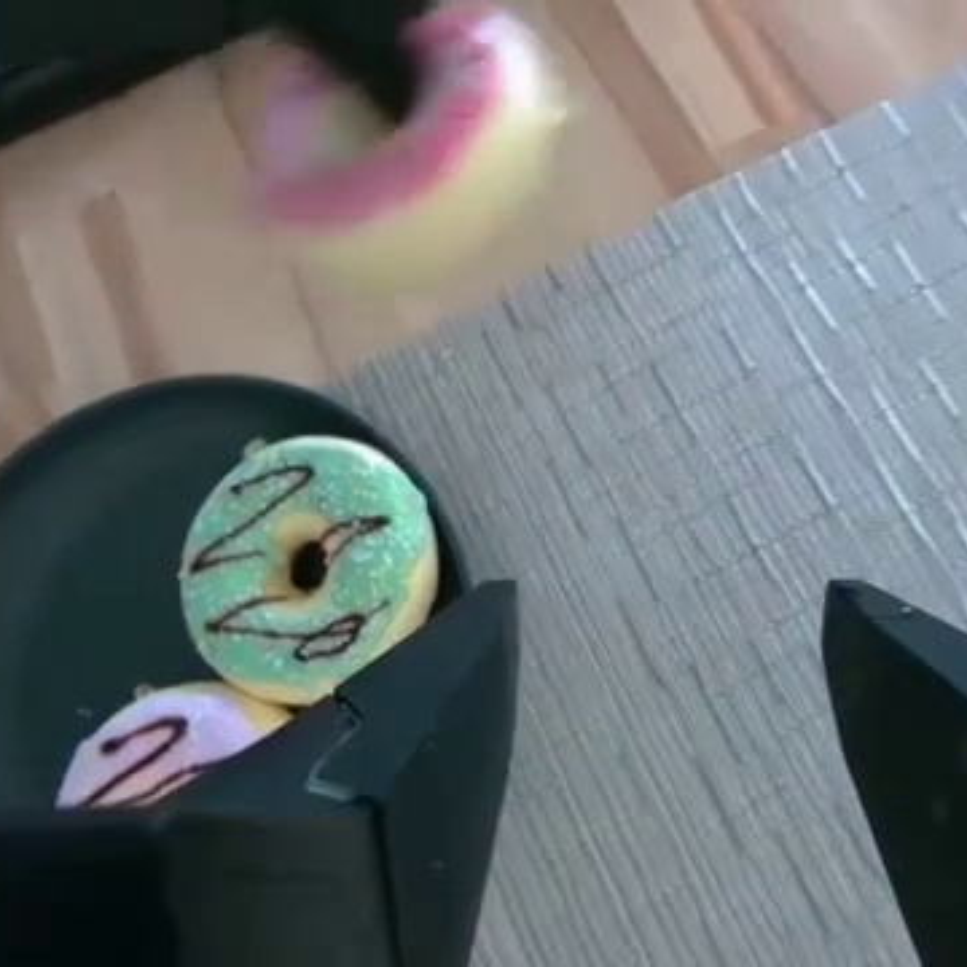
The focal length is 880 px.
(1) From the wrist camera's view, which side of the donut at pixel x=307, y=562 faces away from the gripper: left or right?
Solution: Left.
(2) Suppose the donut were carried across to the other side of the gripper. Would the gripper then be to the left of it, as the camera sees it?
Solution: Yes.
